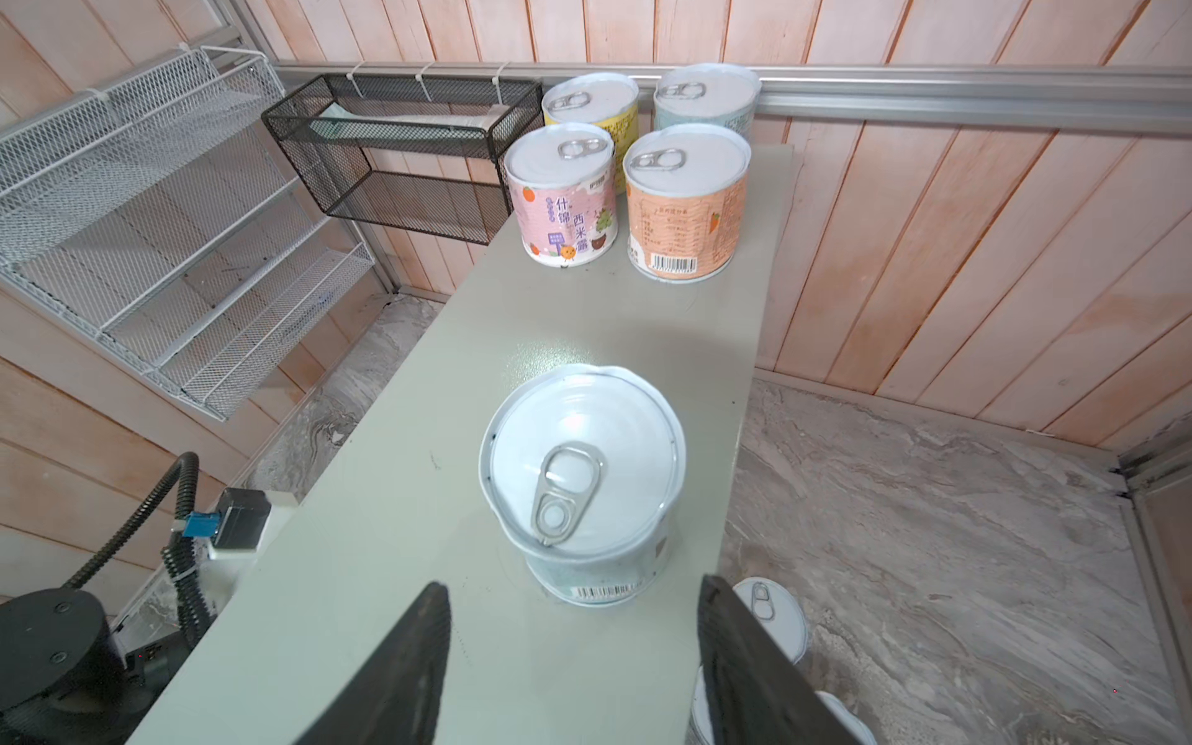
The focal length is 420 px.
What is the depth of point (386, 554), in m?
0.202
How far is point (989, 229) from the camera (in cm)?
42.2
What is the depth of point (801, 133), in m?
0.431
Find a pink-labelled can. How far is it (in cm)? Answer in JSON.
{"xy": [560, 161], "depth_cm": 27.6}
